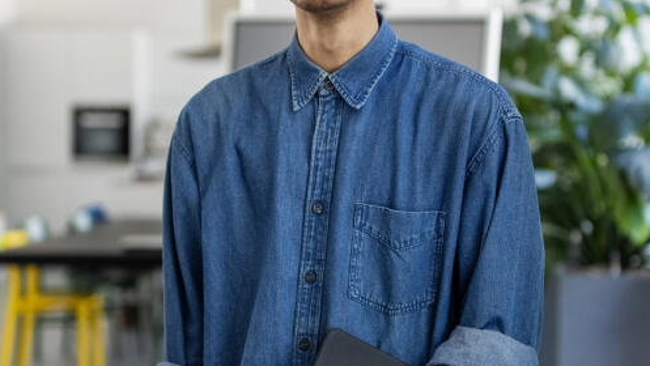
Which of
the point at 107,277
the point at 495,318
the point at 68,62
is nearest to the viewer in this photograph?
the point at 495,318

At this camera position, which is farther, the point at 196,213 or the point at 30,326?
the point at 30,326

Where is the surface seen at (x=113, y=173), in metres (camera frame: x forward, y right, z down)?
(11.86, -1.97, -0.09)

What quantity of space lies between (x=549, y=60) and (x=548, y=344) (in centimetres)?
117

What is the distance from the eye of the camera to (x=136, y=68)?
11.8 meters

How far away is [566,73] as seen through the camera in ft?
16.0

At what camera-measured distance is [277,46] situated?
483 cm

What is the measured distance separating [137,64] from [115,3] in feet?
3.31

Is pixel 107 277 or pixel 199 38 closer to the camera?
pixel 107 277

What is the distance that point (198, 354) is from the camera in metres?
1.43

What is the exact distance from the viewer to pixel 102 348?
698 centimetres

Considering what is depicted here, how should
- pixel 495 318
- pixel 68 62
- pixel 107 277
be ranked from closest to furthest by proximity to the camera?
pixel 495 318 < pixel 107 277 < pixel 68 62

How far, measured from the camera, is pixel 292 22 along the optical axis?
4680mm

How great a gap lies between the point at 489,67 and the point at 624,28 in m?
0.80

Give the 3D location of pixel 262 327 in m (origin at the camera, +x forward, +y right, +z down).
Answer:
(1.32, -0.07, 0.15)

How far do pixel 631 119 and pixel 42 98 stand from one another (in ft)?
27.3

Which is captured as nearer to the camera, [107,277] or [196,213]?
[196,213]

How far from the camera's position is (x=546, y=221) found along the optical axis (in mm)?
4895

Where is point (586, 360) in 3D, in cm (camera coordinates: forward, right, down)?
(455, 96, 65)

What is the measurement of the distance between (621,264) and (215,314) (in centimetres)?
365

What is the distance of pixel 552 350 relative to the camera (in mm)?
5133

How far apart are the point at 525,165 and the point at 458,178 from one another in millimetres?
78

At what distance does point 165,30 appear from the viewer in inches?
491
